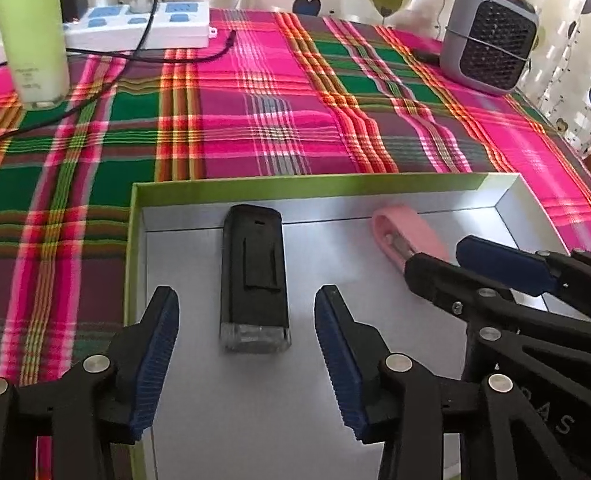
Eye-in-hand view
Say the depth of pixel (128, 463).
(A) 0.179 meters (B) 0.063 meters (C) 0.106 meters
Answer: C
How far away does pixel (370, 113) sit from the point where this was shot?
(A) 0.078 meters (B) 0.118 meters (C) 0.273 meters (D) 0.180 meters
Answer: C
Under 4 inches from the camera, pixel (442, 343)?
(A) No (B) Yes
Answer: A
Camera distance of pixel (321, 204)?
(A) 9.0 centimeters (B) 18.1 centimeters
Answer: B
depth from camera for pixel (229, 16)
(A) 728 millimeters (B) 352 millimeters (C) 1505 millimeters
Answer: B
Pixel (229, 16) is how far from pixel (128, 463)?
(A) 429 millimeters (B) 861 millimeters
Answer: A
